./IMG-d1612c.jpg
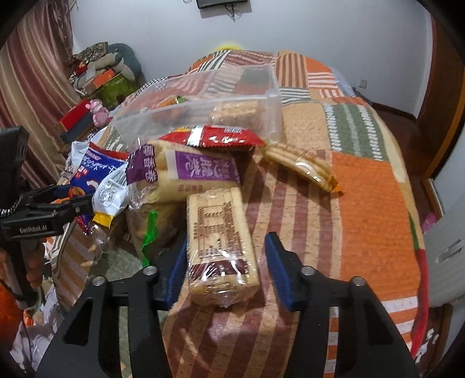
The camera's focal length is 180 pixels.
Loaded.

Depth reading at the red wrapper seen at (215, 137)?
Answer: 5.6 inches.
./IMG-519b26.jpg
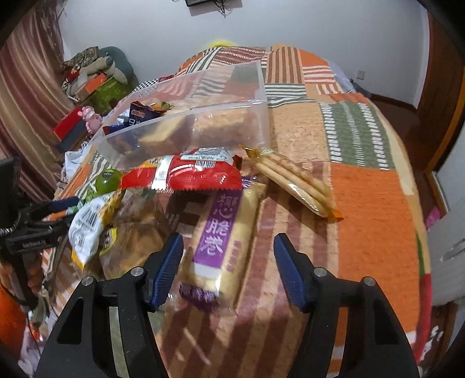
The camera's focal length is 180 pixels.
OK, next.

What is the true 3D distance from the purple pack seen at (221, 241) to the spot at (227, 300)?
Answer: 1.7 inches.
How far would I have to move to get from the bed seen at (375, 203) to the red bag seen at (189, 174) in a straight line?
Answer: 7.1 inches.
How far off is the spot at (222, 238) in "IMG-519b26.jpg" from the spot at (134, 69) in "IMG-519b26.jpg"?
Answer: 77.7 inches.
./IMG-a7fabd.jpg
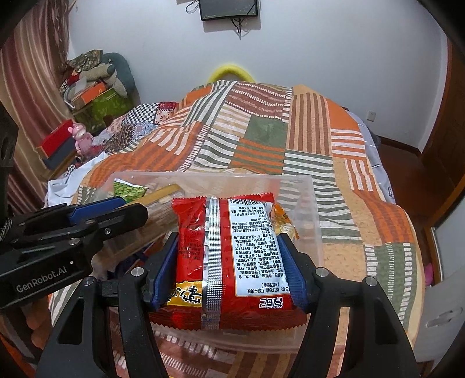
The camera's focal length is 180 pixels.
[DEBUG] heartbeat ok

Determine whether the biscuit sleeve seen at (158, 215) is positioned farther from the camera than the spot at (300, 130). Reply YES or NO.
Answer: NO.
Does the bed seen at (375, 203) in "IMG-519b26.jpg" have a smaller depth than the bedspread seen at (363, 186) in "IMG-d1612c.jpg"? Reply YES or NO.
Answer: YES.
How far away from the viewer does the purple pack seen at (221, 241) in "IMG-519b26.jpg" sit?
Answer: 5.2 inches.
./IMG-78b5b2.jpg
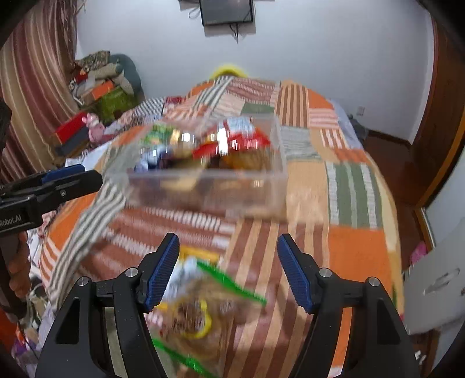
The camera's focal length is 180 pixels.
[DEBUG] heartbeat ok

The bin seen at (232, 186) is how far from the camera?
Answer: 8.0 inches.
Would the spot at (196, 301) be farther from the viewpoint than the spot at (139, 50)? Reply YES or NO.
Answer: NO.
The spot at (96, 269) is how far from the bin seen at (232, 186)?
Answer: 8.8 inches.
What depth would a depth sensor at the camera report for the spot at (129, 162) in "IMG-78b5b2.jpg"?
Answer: 10.8 inches.
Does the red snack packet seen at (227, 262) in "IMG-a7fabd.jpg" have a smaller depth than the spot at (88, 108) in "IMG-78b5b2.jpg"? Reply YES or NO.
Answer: YES.
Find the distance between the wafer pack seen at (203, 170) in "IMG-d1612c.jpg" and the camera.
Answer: 5.5 inches.
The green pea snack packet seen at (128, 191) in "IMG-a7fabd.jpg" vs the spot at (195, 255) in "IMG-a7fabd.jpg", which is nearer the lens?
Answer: The spot at (195, 255) in "IMG-a7fabd.jpg".
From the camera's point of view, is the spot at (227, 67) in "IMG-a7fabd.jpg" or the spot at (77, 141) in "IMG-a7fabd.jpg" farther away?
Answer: The spot at (227, 67) in "IMG-a7fabd.jpg".
